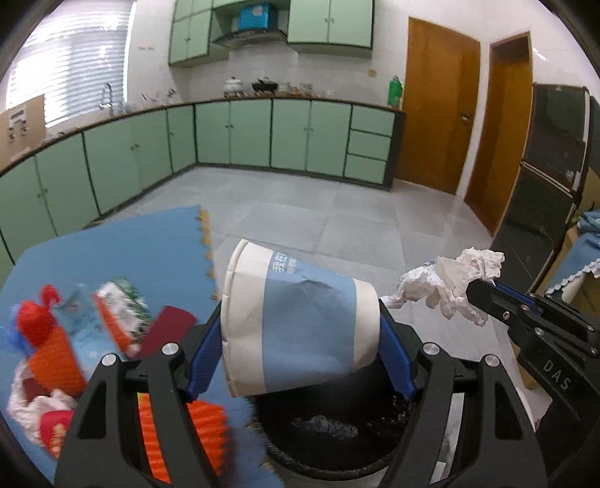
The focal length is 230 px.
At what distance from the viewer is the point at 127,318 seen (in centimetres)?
17.4

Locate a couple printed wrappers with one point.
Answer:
(120, 312)

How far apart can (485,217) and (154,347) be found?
2.502 m

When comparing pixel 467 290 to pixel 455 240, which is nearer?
pixel 467 290

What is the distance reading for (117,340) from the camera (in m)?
0.151

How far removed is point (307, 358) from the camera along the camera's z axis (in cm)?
9.7

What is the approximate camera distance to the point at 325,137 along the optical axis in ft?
6.181

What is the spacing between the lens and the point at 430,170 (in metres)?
2.215

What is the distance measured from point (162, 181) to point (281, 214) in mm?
1455

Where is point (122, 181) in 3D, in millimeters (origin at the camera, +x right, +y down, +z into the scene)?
(-1468, -529, 1404)

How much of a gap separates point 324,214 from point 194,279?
4.350 ft

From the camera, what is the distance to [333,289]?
0.340ft

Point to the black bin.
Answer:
(329, 436)

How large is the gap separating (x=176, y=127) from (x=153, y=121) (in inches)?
13.47

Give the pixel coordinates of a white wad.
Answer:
(26, 409)

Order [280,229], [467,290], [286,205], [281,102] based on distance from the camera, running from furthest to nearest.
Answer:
[281,102]
[286,205]
[280,229]
[467,290]

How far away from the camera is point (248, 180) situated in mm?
2001

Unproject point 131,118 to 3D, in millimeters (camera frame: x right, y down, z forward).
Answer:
(-1387, -1036, 1266)

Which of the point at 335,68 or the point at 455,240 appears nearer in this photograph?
the point at 455,240

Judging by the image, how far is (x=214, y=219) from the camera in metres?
1.387
